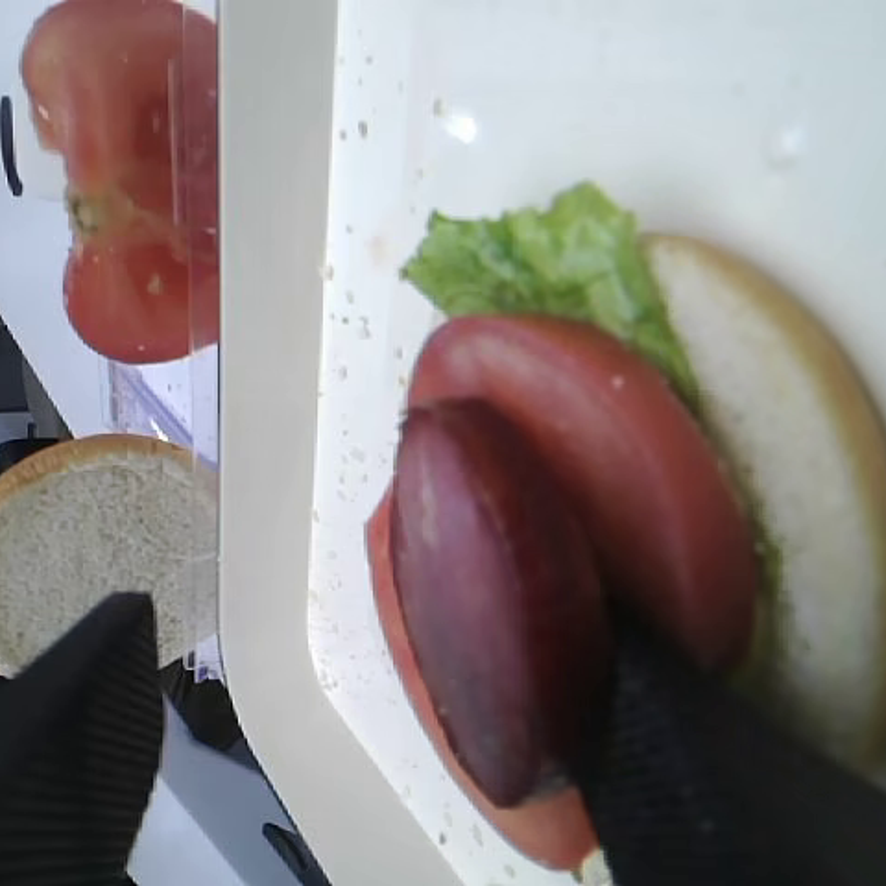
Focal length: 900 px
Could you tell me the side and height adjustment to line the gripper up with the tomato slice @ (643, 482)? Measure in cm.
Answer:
3.2 cm to the right / 2.9 cm up
